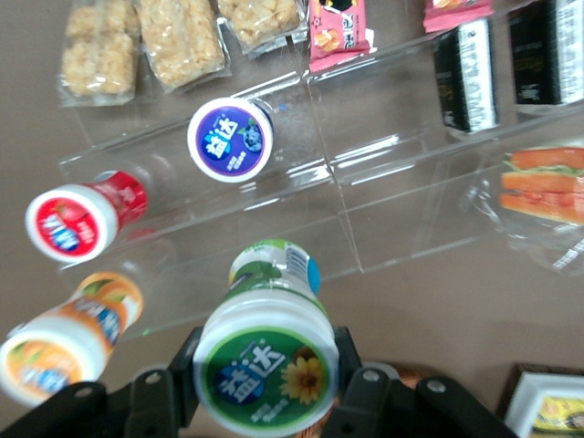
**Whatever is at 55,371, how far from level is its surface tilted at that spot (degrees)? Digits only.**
2

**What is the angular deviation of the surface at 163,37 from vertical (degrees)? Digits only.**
73

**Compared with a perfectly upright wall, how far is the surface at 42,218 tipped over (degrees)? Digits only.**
88

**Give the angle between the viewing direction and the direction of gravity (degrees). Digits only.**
17

